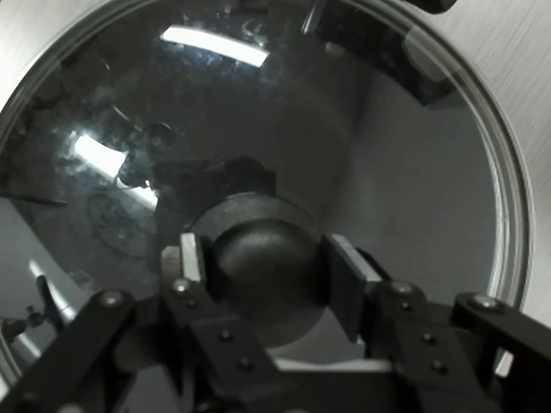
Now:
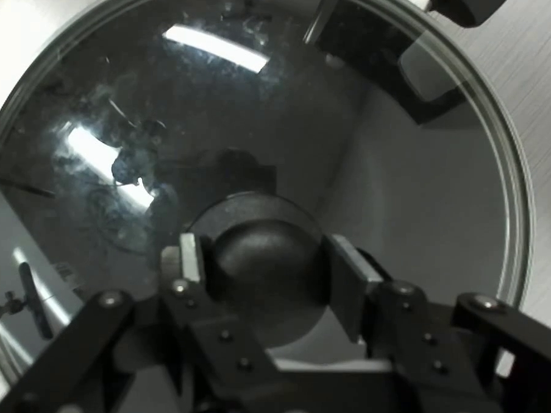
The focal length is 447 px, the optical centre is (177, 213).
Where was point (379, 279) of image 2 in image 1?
on the gripper
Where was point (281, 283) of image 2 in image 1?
moved
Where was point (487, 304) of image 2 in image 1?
on the gripper
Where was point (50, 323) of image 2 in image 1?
hidden
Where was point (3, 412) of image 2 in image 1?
on the gripper
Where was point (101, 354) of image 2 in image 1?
on the gripper
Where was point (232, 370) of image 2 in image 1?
on the gripper
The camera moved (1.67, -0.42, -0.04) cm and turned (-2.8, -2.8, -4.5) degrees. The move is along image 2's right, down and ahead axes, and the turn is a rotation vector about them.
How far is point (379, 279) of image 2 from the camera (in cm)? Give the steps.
Match in image 1: it moves with the camera, so can't triangulate
Depth by eye ≈ 13.1 cm
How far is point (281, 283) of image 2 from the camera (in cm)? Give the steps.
Match in image 1: it moved, so can't triangulate
Depth by eye ≈ 15.7 cm
